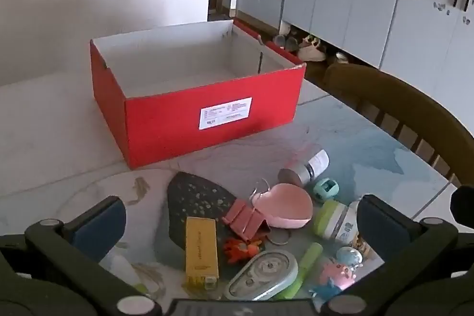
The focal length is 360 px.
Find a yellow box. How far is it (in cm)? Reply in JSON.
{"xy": [201, 254], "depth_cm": 31.6}
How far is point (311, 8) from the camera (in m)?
2.498
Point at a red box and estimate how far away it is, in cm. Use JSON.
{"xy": [188, 104], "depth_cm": 43.2}
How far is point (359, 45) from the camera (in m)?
2.241
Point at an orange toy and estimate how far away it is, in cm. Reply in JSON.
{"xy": [236, 249], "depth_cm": 34.2}
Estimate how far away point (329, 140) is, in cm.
54.2
